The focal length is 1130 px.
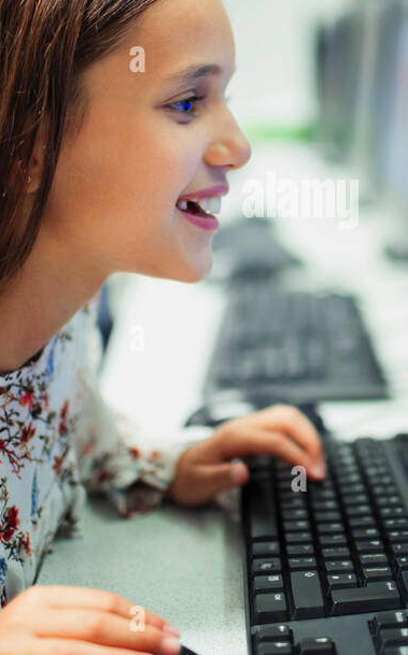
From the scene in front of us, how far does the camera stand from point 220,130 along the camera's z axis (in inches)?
33.6

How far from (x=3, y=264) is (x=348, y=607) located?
337mm

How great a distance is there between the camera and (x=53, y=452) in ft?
3.09

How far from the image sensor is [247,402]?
119 centimetres

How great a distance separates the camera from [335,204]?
2541mm

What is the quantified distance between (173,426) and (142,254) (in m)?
0.35

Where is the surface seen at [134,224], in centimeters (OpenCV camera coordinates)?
(-5, -8, 83)

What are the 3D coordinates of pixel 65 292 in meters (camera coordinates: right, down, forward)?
(-0.11, -0.03, 0.88)

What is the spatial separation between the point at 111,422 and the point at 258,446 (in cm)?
15

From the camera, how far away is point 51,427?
0.94m

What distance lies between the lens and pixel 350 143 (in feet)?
9.15

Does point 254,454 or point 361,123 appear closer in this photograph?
point 254,454

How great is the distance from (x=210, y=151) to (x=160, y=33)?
96mm

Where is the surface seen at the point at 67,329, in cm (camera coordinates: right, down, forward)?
(-12, 0, 101)

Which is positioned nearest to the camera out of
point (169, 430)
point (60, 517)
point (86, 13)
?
point (86, 13)

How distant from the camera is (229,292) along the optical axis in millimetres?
1719

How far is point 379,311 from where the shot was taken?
5.30 ft

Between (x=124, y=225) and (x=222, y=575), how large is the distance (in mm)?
266

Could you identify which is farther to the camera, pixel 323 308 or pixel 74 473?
pixel 323 308

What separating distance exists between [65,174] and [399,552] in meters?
0.35

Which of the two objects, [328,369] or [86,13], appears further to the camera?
[328,369]

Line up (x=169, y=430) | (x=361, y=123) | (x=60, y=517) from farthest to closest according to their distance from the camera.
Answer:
(x=361, y=123) → (x=169, y=430) → (x=60, y=517)

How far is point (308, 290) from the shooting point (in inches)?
65.1
